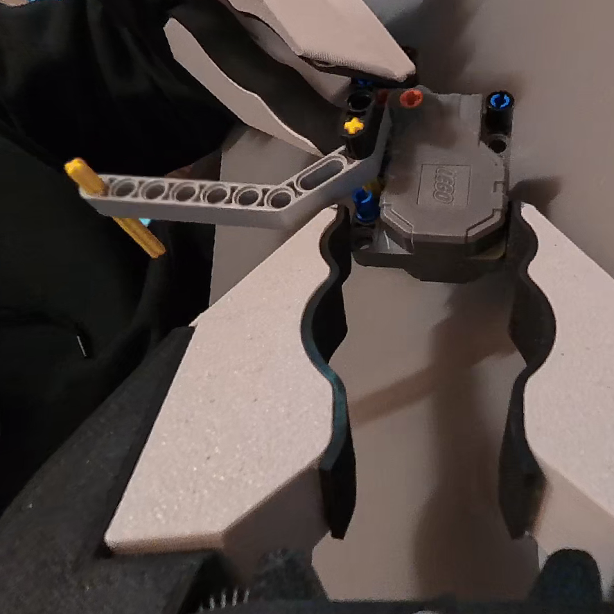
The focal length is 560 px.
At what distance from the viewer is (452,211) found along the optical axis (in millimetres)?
126

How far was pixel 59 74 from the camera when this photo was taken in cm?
41.6

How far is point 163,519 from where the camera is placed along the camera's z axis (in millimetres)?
71

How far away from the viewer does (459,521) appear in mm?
149

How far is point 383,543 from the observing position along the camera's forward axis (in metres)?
0.17

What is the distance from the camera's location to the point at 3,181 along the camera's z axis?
385 millimetres

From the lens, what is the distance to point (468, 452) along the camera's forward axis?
15.2 cm

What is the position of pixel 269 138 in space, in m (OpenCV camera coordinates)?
(-0.019, -0.114, 0.382)

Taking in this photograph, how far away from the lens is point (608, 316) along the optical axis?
8.5cm

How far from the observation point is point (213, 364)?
90 millimetres
